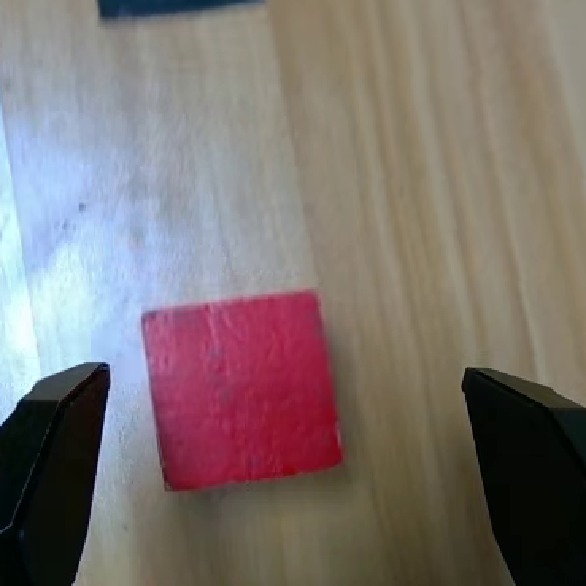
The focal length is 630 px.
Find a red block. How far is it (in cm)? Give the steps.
Pixel: (242, 389)
Endpoints: (152, 402), (332, 378)
Size in the image = sqrt((332 - 152)**2 + (402 - 378)**2) = 182 px
Real size ~ 4.0 cm
Distance from the camera = focal length * real size / size in the image = 630 * 4.0 / 182 = 13.8 cm
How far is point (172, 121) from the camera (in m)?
0.179
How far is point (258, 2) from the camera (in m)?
0.182
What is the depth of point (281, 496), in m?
0.170
